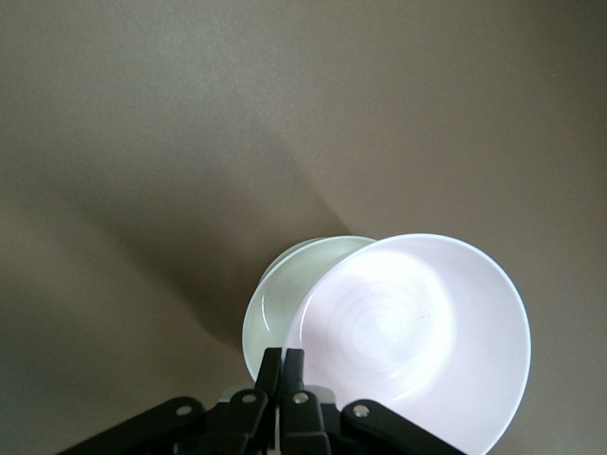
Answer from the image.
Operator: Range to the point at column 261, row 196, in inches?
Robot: 9.3 inches
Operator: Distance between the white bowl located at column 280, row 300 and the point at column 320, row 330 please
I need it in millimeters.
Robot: 52 millimeters
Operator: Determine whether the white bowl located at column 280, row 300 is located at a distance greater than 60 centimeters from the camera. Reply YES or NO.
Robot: NO
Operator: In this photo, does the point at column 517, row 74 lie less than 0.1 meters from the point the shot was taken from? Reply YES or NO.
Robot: NO
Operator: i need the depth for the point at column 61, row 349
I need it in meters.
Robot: 0.229 meters
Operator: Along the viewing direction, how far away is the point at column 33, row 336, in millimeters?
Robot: 222 millimeters
